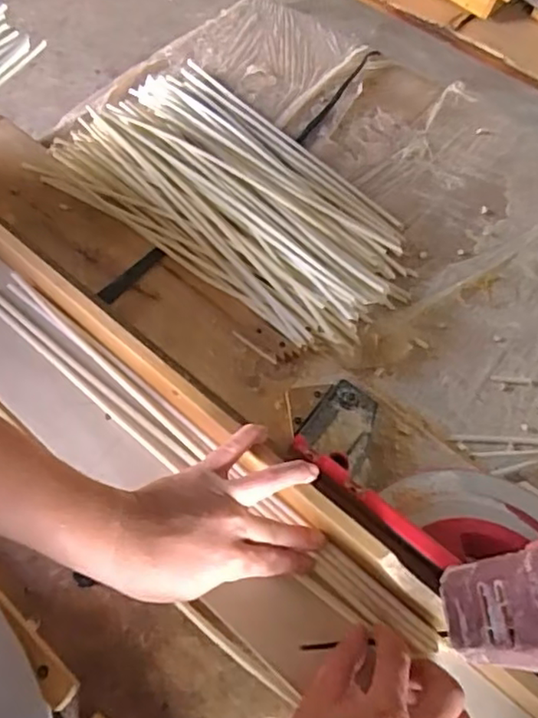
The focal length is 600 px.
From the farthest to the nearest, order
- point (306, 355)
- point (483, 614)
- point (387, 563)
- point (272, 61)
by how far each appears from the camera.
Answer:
point (272, 61) → point (306, 355) → point (387, 563) → point (483, 614)

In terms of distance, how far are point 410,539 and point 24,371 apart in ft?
1.192

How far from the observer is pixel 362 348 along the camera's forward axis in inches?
29.48

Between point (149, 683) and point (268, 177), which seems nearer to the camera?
point (149, 683)

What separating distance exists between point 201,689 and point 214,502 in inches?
5.62

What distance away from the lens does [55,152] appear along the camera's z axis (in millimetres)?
800

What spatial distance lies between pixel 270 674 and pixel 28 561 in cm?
20.5

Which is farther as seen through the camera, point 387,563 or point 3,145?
point 3,145

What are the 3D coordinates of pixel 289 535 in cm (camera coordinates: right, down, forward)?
(1.4, 13.2, 49.9)

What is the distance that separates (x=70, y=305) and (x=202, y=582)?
271 mm

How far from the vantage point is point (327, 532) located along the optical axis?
20.28 inches

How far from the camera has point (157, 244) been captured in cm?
75.3

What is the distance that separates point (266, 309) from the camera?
0.729m

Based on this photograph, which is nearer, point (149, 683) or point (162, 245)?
point (149, 683)

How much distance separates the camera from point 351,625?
495mm

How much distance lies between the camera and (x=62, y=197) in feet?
2.533

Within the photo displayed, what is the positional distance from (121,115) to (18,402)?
47.8cm

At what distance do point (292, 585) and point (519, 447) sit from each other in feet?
1.123

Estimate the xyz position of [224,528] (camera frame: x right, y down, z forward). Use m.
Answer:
(-0.032, 0.114, 0.445)

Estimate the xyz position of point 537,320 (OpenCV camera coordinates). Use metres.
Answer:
(0.347, -0.056, 0.799)

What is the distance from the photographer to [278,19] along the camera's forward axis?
40.35 inches

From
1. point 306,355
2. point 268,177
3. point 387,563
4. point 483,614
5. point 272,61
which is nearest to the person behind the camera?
point 483,614

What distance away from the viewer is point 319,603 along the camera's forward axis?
0.501 m
